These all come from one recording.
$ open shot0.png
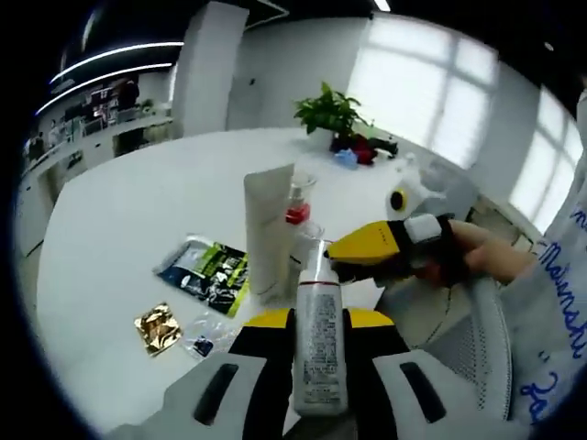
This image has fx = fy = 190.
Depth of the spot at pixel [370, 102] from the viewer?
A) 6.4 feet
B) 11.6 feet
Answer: A) 6.4 feet
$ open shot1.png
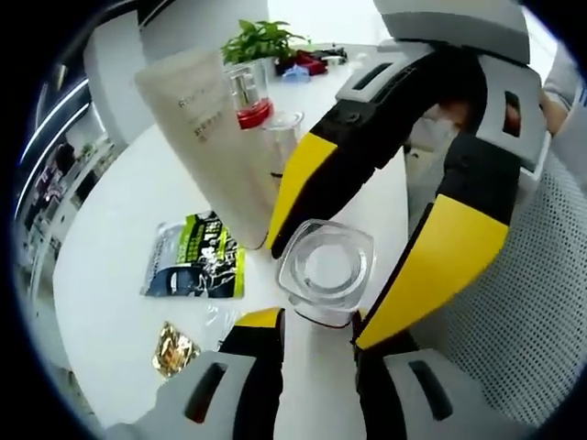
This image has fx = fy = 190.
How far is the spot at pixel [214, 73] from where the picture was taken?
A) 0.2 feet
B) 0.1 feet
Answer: A) 0.2 feet
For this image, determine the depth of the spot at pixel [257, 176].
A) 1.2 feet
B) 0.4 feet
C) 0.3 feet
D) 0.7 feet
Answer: B) 0.4 feet
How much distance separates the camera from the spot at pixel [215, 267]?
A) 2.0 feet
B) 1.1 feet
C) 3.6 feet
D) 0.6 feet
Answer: D) 0.6 feet
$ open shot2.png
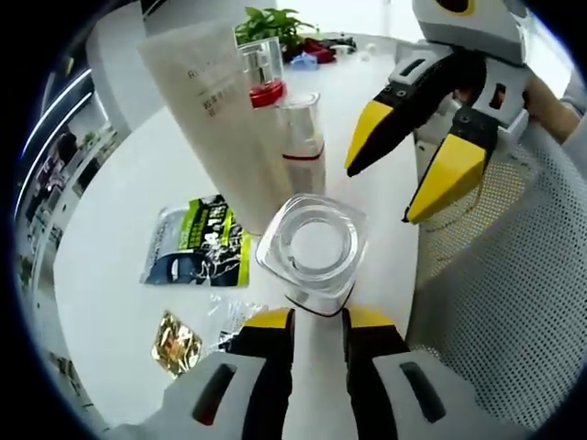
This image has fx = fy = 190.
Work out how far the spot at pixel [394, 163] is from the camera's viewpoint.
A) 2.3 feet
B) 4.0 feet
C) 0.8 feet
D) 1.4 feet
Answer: C) 0.8 feet
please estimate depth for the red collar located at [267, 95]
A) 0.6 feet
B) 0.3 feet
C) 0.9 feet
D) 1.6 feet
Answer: B) 0.3 feet
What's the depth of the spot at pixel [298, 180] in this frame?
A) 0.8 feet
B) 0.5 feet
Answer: B) 0.5 feet
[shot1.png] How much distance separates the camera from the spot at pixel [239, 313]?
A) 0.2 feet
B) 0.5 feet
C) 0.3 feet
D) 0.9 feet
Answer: B) 0.5 feet
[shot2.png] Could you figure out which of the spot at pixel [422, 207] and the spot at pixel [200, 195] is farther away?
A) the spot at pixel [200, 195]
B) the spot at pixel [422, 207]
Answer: A) the spot at pixel [200, 195]
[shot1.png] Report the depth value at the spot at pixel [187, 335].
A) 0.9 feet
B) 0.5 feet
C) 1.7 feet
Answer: B) 0.5 feet
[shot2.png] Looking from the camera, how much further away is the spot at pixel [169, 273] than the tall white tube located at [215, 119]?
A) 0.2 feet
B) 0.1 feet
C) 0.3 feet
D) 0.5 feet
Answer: C) 0.3 feet
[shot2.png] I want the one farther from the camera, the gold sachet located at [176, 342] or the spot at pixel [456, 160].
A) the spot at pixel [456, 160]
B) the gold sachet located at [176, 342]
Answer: B) the gold sachet located at [176, 342]
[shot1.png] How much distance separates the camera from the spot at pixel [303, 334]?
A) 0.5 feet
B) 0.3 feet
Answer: A) 0.5 feet
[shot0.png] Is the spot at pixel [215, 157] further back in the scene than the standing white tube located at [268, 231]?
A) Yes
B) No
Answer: A) Yes
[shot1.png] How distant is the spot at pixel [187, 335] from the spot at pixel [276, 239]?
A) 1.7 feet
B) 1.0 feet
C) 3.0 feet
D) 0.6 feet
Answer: D) 0.6 feet
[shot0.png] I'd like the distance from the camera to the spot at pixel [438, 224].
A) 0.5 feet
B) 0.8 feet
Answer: A) 0.5 feet
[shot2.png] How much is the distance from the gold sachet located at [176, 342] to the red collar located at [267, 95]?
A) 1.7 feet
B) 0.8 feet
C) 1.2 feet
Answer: B) 0.8 feet
